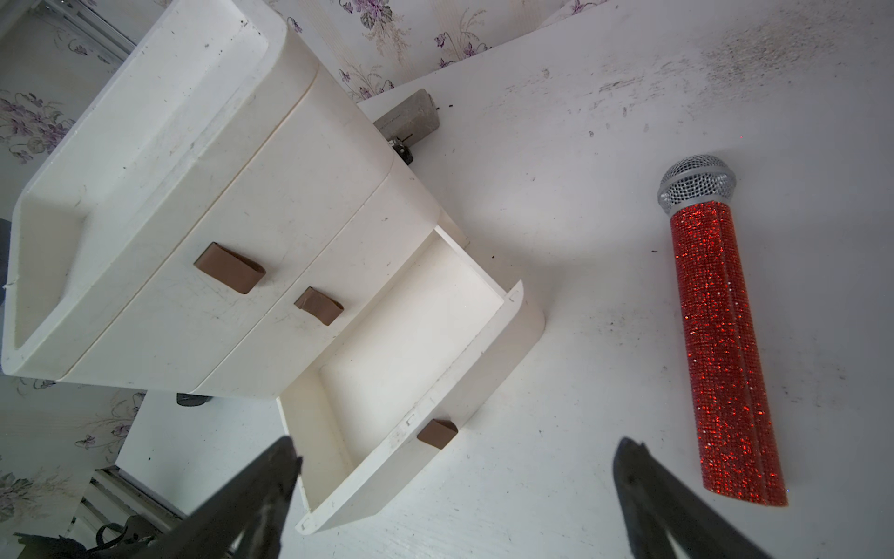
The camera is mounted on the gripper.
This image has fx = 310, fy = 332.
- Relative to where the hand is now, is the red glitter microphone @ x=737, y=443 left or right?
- Right.
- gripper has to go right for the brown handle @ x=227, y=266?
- Nope.
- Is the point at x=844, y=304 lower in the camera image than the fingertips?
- Nope.
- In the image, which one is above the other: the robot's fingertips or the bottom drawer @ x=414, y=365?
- The bottom drawer @ x=414, y=365.
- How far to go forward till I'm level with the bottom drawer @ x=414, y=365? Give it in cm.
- 20.7 cm.
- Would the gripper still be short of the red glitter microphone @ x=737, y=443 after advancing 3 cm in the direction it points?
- Yep.
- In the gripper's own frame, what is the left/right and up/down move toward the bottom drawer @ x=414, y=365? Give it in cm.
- Left: 4.1 cm; down: 14.8 cm.
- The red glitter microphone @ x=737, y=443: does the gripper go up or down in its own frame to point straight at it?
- Down.
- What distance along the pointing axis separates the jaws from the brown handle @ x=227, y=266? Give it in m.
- 0.131 m.
